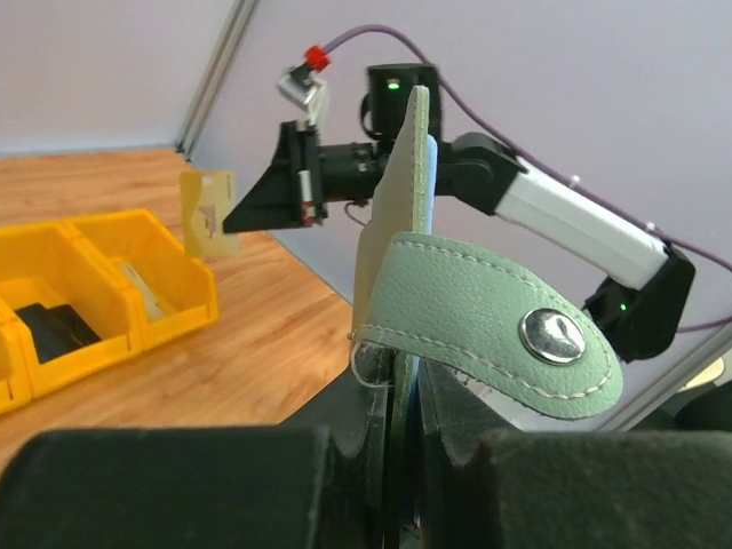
Q1. Please tell me whether the surface at (100, 317) or the surface at (575, 61) is farther from the camera.
A1. The surface at (575, 61)

Q2. How far off is the surface at (575, 61) from the surface at (424, 260), in inches?
A2. 31.1 inches

Q3. Distance, the surface at (243, 132) to the surface at (211, 410), in inches?
A3. 24.5 inches

Q4. how far away is the surface at (424, 260) from the camera in this shot
I need it in inches.
A4. 3.6 inches

Q5. Which is the far one, the surface at (243, 132) or the surface at (113, 253)?
A5. The surface at (243, 132)

